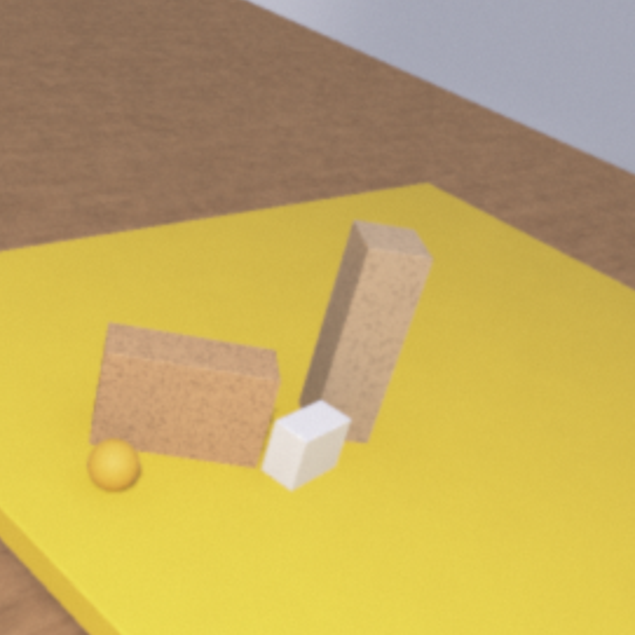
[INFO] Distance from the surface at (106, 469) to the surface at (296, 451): 16 cm
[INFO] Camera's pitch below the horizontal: 26°
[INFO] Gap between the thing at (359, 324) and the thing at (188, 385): 5 cm
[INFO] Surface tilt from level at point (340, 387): 90°
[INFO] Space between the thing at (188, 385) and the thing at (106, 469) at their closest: 3 cm
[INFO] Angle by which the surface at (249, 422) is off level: 90°
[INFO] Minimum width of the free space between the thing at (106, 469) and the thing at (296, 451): 11 cm
